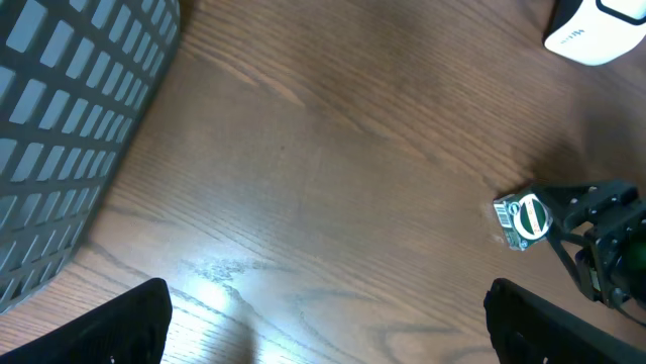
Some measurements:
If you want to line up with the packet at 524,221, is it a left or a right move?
Right

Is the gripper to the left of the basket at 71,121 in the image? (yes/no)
No

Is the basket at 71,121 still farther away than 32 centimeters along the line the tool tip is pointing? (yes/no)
No

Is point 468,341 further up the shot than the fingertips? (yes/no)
No

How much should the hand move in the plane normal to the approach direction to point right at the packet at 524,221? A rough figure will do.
Right: 0.24 meters; down: 0.14 meters

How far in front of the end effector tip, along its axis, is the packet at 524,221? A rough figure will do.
Around 0.26 meters

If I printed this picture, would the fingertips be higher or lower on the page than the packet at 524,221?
Lower

